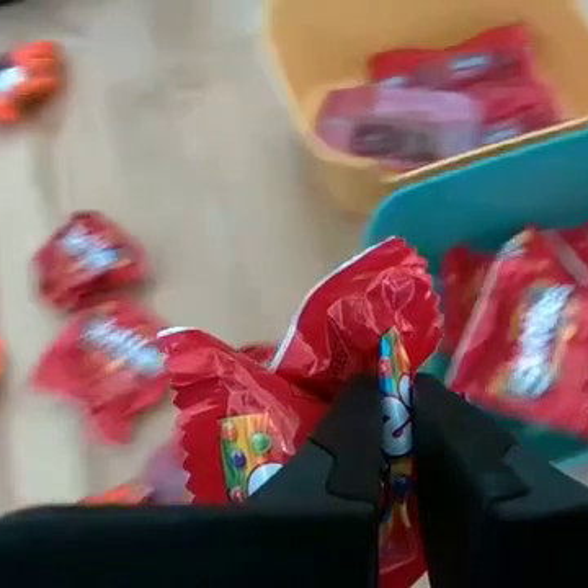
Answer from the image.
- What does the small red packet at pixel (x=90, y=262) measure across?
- 6.3 centimeters
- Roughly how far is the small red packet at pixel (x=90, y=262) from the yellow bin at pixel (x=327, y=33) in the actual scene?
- 21.0 centimeters
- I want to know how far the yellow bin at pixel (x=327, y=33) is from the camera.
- 34.6 centimeters
